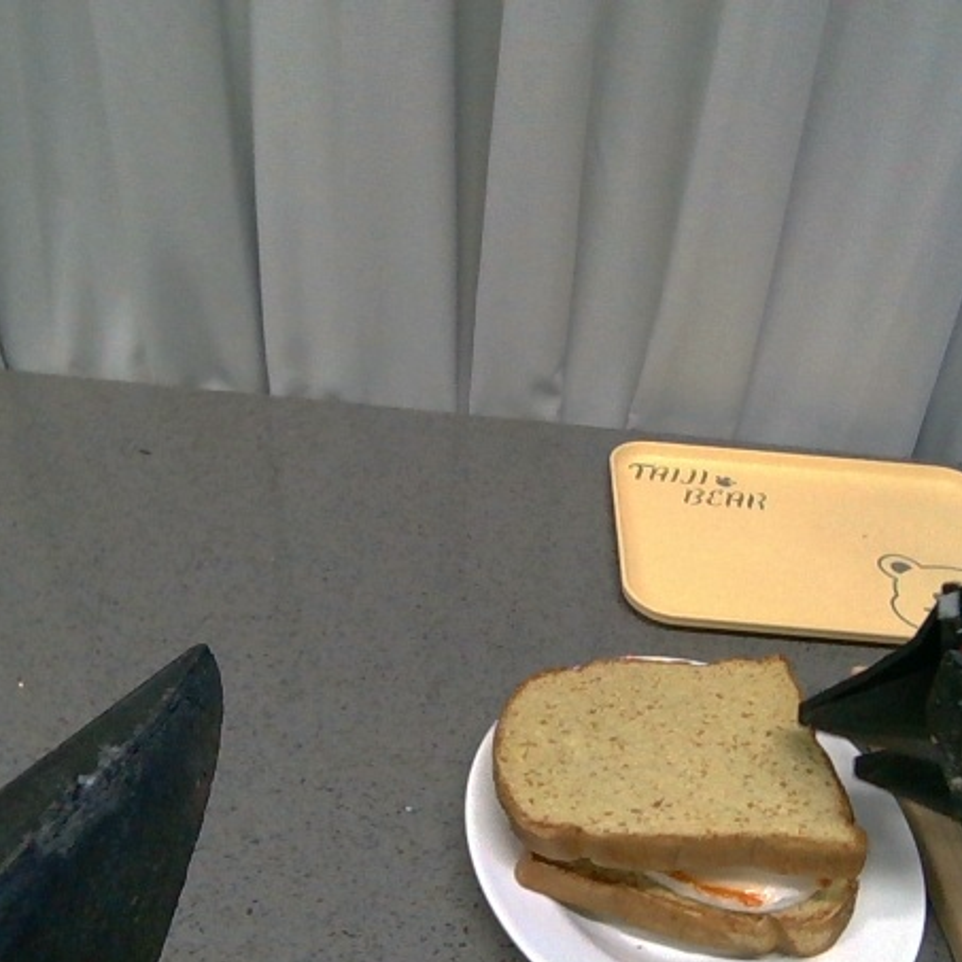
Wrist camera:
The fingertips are 266 millimetres off the table.
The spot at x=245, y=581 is 0 millimetres above the table.
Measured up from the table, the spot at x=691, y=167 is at 229 millimetres.
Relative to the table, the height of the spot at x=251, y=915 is 0 millimetres.
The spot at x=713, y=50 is 306 millimetres above the table.
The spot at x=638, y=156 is 231 millimetres above the table.
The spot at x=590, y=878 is 38 millimetres above the table.
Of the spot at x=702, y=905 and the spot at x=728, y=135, the spot at x=702, y=905 is lower.
